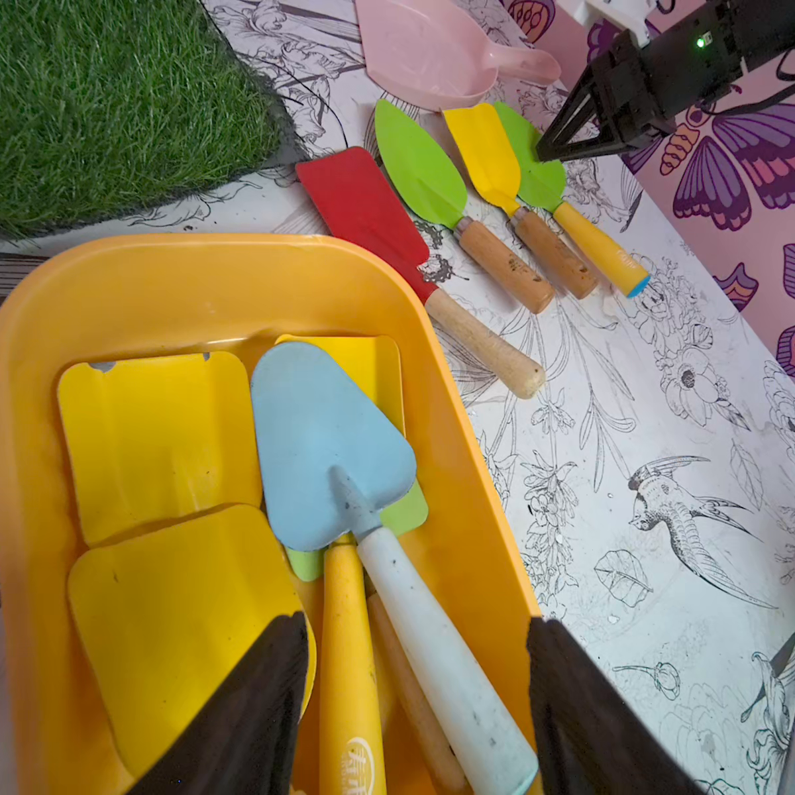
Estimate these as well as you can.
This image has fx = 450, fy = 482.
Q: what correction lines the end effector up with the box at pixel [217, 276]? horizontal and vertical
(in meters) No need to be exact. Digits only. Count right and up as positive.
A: [-0.09, 0.04]
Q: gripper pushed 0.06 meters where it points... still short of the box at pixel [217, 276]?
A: yes
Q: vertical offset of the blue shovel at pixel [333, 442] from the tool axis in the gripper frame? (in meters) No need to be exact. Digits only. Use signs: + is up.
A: -0.03
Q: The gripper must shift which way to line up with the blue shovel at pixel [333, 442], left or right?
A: left
